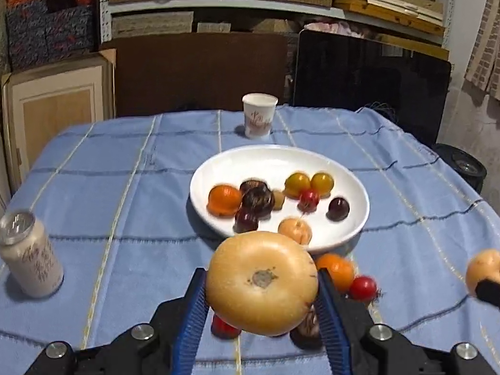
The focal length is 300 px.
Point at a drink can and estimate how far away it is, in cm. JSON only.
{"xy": [30, 257], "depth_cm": 23.5}
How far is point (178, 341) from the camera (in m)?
0.08
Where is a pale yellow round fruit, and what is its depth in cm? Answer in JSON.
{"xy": [262, 281], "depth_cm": 10.2}
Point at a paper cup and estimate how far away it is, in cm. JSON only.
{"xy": [259, 114], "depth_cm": 58.6}
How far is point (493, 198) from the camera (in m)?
1.33
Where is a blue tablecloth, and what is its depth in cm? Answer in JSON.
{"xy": [150, 223], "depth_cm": 38.9}
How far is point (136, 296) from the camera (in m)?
0.30
